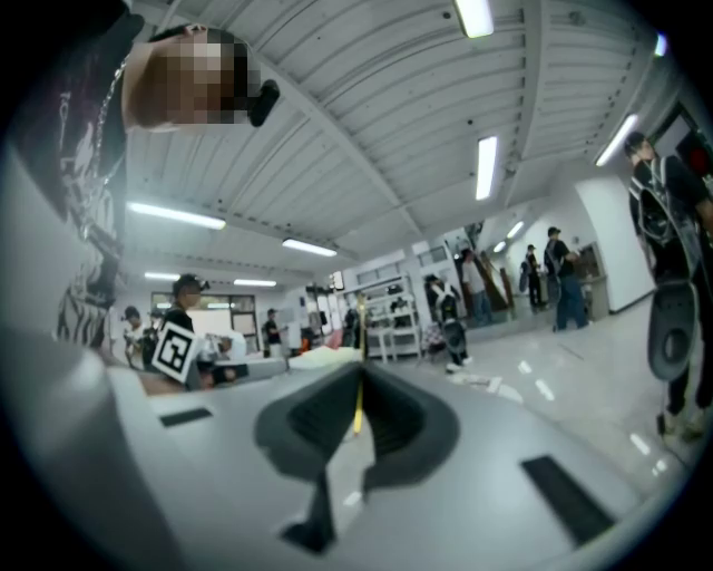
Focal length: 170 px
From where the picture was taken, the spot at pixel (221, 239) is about 255.7cm away.
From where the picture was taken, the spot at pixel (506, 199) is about 251.4cm away.
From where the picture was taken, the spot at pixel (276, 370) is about 21.6cm away.
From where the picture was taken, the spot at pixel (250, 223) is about 232.0cm away.
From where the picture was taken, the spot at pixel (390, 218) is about 327.6cm away.
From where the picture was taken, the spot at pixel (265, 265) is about 434.1cm away.
